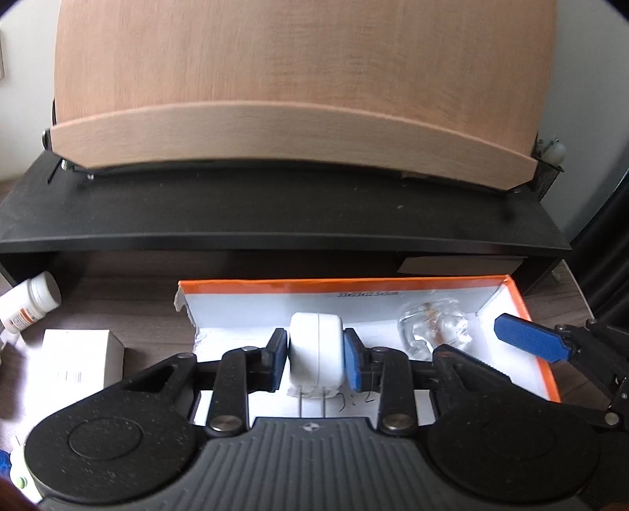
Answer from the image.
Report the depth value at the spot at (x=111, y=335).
It's about 0.148 m away.

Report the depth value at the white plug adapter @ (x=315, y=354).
It's about 0.135 m away.

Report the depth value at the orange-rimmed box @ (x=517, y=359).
It's about 0.172 m away.

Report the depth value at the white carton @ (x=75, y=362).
It's about 0.128 m away.

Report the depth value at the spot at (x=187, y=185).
It's about 0.159 m away.

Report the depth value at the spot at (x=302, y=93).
It's about 0.158 m away.

